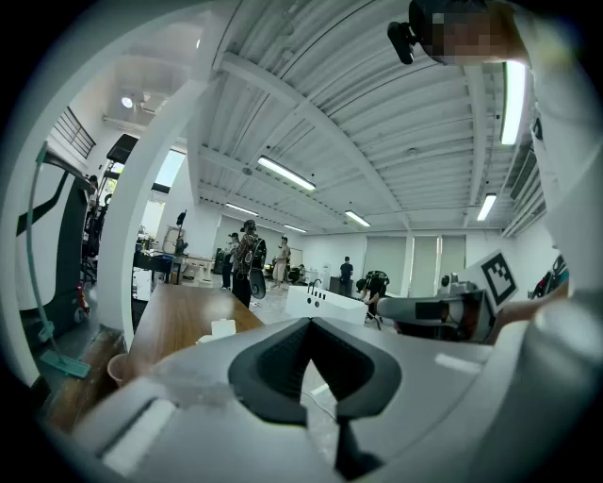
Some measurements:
What's the distance from my viewpoint to the surface at <184, 169>?

4.26 metres.

From where the camera sits, does the surface at <236, 152> lie nearer than the pack near <222, 327>?

No.

Identify the one closer to the camera: the surface at <424, 190> or the surface at <226, 188>.

The surface at <424, 190>.

